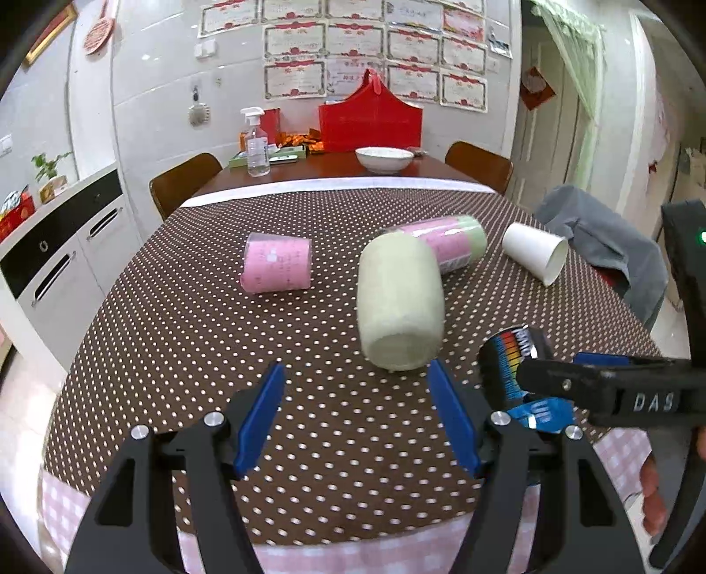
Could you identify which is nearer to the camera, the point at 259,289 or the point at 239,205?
the point at 259,289

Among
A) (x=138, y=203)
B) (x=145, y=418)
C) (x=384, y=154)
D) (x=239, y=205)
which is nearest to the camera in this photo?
(x=145, y=418)

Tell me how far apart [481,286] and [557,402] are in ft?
0.688

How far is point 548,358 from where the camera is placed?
14.9cm

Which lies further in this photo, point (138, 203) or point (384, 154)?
point (138, 203)

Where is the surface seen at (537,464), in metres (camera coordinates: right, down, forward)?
(0.055, 0.051, 0.057)

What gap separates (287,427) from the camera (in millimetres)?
179

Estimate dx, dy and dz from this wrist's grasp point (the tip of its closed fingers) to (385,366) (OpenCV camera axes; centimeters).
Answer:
(2.4, 2.2, 7.9)

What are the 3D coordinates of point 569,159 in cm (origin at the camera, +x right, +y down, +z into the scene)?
(163.5, -103.4, 138.6)

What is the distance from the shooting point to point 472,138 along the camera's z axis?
1.160 metres

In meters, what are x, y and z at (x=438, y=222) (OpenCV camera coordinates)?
(0.095, -0.083, 0.295)

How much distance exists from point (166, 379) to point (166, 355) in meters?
0.031

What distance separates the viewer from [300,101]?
95.5cm

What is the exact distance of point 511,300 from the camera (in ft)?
0.961

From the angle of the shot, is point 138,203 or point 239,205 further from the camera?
point 138,203

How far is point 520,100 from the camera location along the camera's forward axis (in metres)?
1.510

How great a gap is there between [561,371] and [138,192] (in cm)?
164.3

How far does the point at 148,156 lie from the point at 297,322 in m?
1.365

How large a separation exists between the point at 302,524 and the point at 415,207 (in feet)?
1.668

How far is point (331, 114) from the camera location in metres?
0.871

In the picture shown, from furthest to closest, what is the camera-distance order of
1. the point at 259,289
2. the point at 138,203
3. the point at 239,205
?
the point at 138,203 > the point at 239,205 > the point at 259,289

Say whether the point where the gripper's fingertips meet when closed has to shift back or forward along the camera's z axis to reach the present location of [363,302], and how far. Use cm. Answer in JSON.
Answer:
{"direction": "forward", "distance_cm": 7.9}

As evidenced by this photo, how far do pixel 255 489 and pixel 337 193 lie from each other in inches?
21.09

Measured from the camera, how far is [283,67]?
832mm

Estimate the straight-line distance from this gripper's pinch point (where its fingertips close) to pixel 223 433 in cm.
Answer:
7.5

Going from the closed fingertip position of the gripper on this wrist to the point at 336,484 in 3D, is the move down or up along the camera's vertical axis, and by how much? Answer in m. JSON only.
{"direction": "down", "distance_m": 0.088}

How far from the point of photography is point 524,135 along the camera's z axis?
64.83 inches
